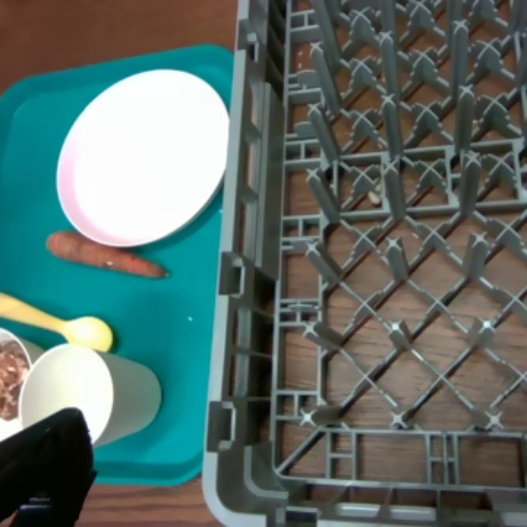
After a vertical flip (top swapped with bottom), which half of the image would the cup be in, right or left?
[a] left [b] right
Answer: a
Suppose a robot must pull the cup, not push it, so it lines up with the image centre. Which side of the cup should the gripper hold, right or left?
[a] left [b] right
Answer: b
